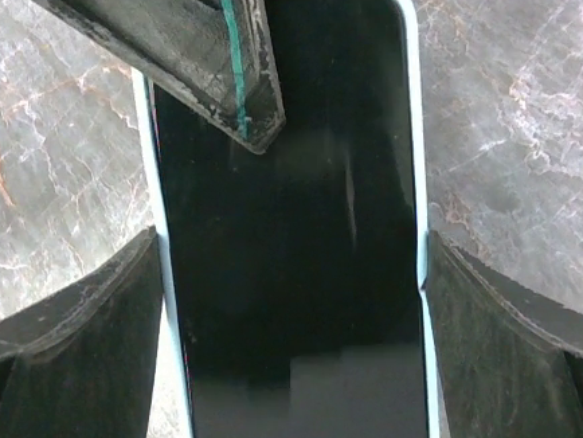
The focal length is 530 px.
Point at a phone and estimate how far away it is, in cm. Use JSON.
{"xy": [293, 246], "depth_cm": 14.4}
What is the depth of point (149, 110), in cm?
14.0
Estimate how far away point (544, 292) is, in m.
0.213
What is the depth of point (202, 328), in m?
0.144
